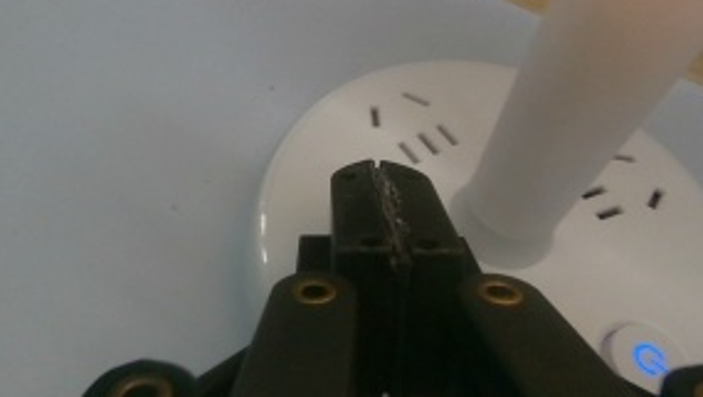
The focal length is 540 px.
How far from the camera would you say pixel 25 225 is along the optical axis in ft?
0.485

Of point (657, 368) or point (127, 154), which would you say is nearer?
point (657, 368)

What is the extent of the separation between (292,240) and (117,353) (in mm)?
54

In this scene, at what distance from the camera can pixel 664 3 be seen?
0.069 meters

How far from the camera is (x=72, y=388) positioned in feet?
0.413

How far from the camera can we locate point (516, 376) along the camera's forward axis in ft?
0.182

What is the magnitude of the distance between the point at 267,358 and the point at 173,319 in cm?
9.0

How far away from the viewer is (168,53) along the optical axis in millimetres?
193

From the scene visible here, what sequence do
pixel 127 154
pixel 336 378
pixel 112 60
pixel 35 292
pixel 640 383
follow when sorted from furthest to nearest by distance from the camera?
pixel 112 60 > pixel 127 154 > pixel 35 292 > pixel 640 383 > pixel 336 378

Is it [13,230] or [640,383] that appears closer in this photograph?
[640,383]

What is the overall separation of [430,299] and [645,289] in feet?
0.244

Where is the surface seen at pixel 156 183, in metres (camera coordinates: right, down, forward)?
(-0.060, -0.005, 0.161)

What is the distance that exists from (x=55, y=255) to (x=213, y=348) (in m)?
0.053

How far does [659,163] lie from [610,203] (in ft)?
0.075

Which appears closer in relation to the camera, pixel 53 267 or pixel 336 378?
pixel 336 378

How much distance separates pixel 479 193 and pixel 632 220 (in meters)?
0.043

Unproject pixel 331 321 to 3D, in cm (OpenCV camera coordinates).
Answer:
(-0.3, 1.5, 6.6)

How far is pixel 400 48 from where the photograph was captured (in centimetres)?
20.9

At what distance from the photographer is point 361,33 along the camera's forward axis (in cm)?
21.1

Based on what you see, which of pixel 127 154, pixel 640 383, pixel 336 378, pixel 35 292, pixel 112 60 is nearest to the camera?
pixel 336 378

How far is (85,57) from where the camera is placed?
18.7 centimetres

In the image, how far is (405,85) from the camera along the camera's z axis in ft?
0.504

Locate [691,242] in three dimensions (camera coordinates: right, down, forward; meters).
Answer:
(0.081, 0.010, 0.132)
